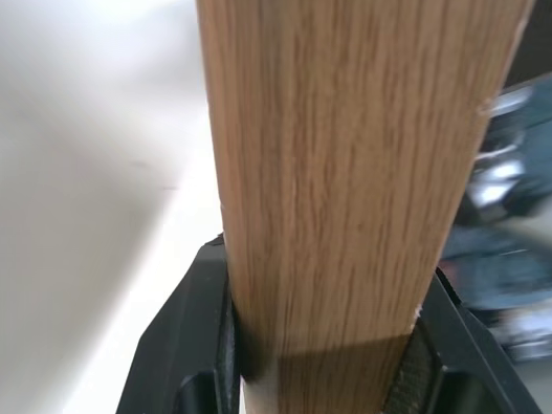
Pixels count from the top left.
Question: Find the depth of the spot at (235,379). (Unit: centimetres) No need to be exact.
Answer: about 7 centimetres

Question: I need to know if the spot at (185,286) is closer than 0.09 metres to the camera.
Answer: yep

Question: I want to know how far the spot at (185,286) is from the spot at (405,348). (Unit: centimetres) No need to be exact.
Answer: about 4 centimetres

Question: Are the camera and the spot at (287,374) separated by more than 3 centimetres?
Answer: yep

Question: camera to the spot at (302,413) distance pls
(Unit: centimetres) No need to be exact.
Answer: about 8 centimetres

